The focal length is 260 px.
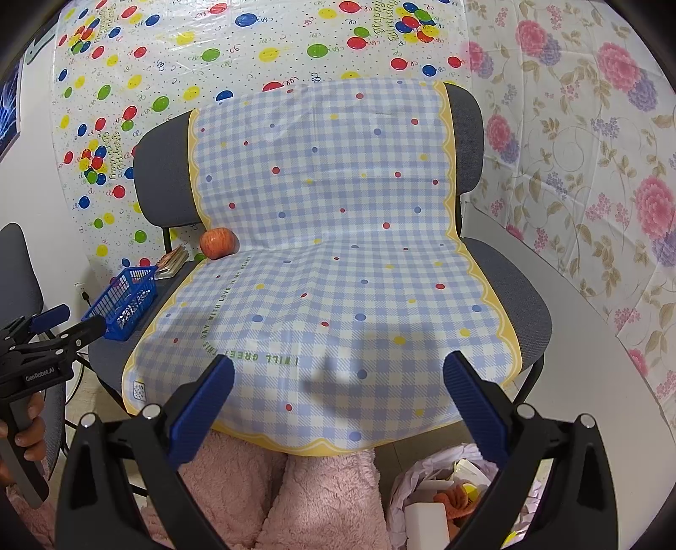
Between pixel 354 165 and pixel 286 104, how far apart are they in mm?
194

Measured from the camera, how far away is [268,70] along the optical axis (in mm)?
463

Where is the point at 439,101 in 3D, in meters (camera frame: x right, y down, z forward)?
(0.215, -0.388, 0.416)

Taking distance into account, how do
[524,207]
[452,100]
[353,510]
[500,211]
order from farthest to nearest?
[500,211]
[524,207]
[452,100]
[353,510]

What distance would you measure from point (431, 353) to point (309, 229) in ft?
1.230

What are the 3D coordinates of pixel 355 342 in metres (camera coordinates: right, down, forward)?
(0.023, 0.069, 0.313)

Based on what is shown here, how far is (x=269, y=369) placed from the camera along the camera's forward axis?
0.304 meters

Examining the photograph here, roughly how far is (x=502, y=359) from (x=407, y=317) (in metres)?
0.142

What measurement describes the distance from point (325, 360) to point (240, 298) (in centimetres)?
18.3

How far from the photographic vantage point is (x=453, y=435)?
0.599m

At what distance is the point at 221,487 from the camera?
0.262 meters

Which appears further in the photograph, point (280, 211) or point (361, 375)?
point (280, 211)

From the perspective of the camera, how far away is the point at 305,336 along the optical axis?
31.5cm

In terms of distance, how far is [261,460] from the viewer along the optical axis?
331 mm

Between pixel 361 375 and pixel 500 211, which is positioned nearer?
pixel 361 375

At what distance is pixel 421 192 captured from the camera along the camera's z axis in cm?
50.6

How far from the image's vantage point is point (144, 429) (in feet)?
0.168
